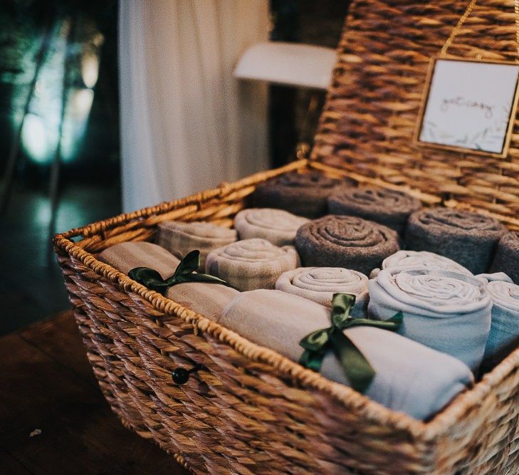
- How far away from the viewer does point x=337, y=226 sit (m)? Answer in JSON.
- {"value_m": 1.142}
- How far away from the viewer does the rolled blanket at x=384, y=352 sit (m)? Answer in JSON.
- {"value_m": 0.823}
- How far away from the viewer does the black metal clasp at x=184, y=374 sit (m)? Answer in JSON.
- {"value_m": 0.915}
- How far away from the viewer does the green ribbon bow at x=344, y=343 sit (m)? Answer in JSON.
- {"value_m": 0.831}
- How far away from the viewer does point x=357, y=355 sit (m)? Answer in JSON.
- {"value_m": 0.818}
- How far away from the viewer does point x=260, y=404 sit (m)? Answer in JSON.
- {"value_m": 0.853}
